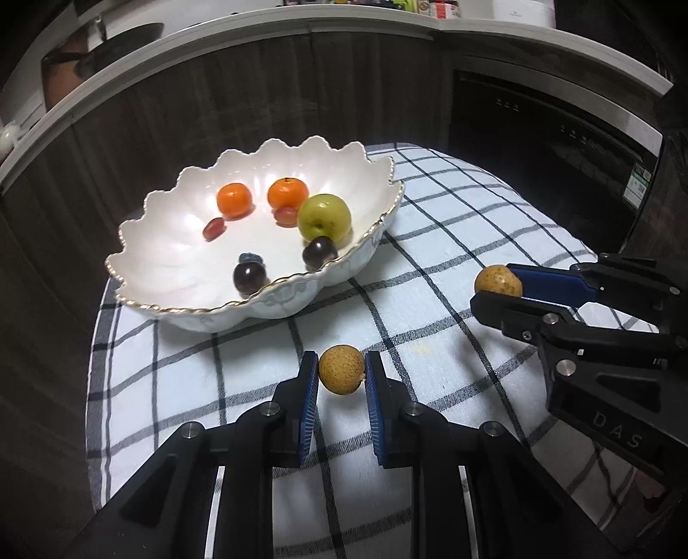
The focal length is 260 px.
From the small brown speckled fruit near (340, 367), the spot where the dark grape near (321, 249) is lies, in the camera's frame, 0.015 meters to the left, 0.067 meters up and 0.097 meters forward.
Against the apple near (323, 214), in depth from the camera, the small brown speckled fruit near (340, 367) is closer.
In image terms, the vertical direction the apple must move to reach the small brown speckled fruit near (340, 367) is down.
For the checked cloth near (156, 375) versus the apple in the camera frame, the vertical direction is down.
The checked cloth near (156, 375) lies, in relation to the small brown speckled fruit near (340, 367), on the left side of it in the image.
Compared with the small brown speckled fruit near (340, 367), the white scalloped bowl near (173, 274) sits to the left in the photo.
